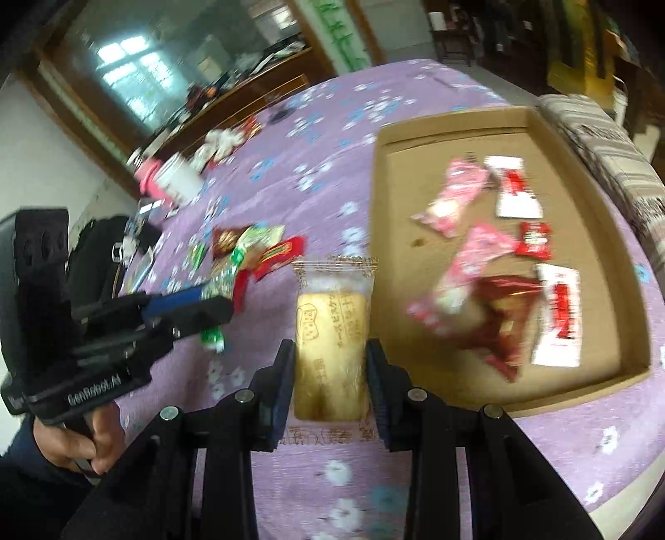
**I'd like the distance from the camera to the point at 148,232. I need it in centimetres. A rough figure will do. Format: JSON**
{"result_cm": 48}

**how far apart the point at 309,415 and the point at 121,283
I need it in centimetres. A rough figure will do. Format: JSON**
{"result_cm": 141}

**Which lies at a shorter distance from the camera: the point at 121,283 or the point at 368,168? Format: JSON**
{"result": "point at 368,168"}

**Which has more distance from the camera: the point at 487,191 or the point at 286,488? Format: JSON**
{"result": "point at 487,191"}

**Which is nearer to us in this shot, the point at 204,121 or the point at 309,415? Format: JSON**
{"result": "point at 309,415"}

